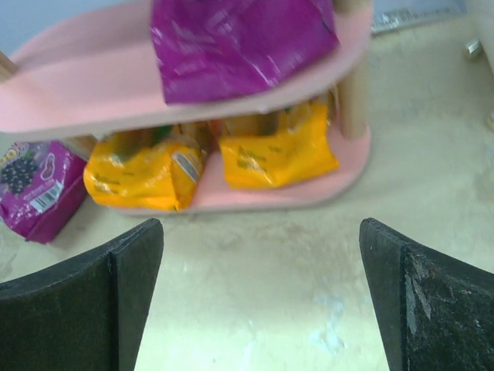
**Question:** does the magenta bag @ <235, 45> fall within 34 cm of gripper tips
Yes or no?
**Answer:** yes

